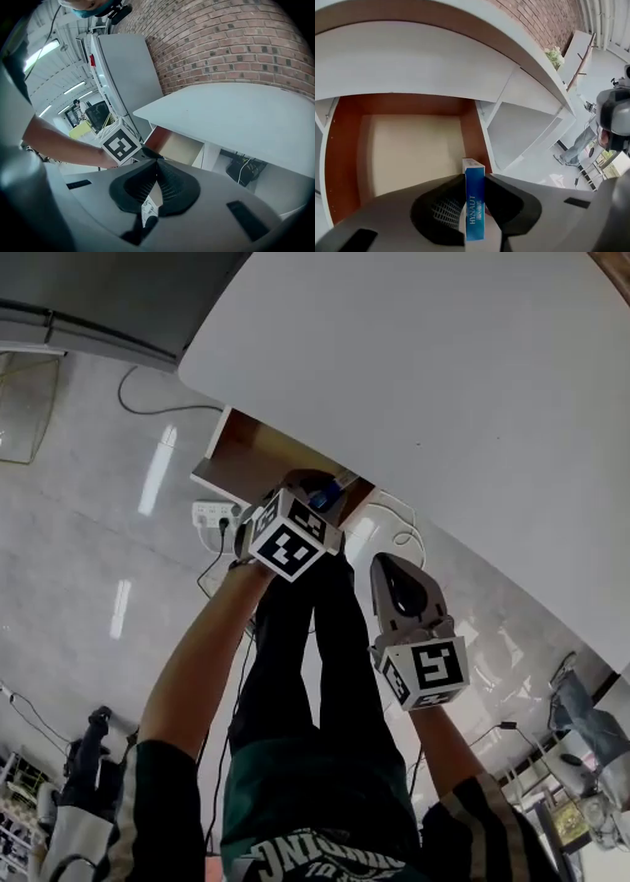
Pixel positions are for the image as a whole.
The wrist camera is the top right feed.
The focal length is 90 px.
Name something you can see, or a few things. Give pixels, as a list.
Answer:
- drawer (346, 155)

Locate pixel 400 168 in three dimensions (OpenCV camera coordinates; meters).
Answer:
(-0.162, 0.092, 0.172)

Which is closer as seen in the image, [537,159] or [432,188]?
[432,188]

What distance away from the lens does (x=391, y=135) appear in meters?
0.188

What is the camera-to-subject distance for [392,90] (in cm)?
8.5

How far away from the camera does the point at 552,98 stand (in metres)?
0.278

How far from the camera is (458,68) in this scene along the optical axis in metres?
0.102

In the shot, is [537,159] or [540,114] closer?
[540,114]

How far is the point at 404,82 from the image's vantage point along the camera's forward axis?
0.282 feet

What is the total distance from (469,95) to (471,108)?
3.43 inches

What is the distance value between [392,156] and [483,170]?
21.0 centimetres

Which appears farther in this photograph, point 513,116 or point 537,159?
point 537,159

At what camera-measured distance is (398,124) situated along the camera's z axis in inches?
8.08

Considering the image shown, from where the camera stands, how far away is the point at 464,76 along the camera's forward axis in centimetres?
11.2

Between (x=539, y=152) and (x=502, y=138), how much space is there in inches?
25.98

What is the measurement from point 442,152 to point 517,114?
542 mm

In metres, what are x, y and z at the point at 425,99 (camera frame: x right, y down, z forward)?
(-0.109, -0.062, 0.206)

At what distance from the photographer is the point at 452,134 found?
0.843ft
